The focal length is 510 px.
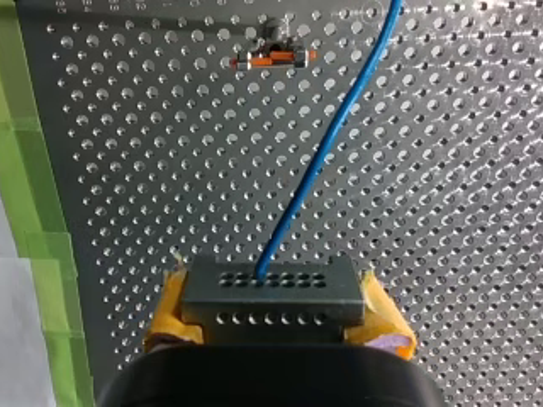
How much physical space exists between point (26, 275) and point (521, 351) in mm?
477

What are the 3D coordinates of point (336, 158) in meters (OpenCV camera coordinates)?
(0.054, -0.037, 0.424)

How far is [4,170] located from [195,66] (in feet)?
0.617

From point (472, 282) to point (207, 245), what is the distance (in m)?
0.243

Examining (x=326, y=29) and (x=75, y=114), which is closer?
(x=326, y=29)

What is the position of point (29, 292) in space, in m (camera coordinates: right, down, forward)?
(-0.228, 0.084, 0.480)

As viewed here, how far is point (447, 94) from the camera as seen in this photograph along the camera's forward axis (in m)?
0.405

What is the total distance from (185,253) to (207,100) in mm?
140

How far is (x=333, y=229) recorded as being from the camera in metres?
0.449

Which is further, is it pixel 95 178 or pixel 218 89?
pixel 95 178

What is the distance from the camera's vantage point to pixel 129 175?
0.436 meters

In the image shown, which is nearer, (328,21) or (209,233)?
(328,21)

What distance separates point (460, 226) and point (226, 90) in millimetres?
231

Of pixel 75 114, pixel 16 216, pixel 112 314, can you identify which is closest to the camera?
pixel 75 114

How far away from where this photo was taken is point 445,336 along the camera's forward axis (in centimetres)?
49.2

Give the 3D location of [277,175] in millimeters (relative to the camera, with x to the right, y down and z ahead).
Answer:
(5, -24, 431)

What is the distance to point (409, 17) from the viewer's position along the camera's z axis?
0.383 metres

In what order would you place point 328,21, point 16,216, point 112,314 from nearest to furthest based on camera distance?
point 328,21 → point 16,216 → point 112,314

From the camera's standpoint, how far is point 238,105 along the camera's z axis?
409 millimetres

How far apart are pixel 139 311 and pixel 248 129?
207mm

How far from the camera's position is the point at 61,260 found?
465 millimetres

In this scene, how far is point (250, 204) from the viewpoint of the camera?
44.1cm

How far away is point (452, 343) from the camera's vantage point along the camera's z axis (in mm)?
495
